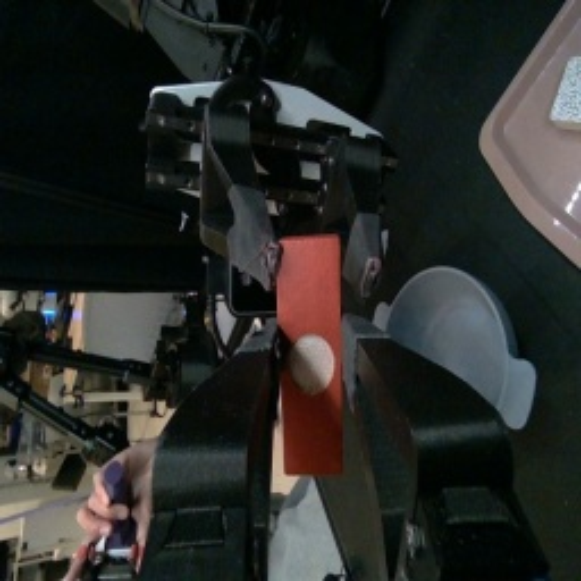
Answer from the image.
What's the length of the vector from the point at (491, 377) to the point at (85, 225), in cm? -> 80.6 centimetres
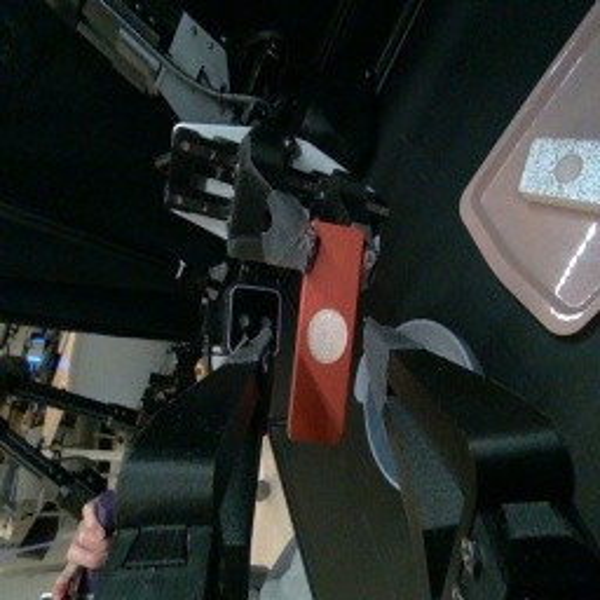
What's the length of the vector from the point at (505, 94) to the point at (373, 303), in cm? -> 22.2 centimetres
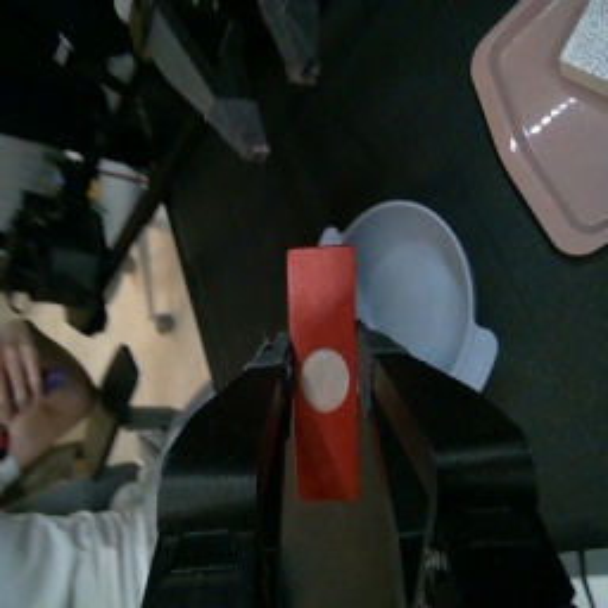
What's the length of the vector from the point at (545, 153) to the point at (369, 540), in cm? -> 27.9 centimetres
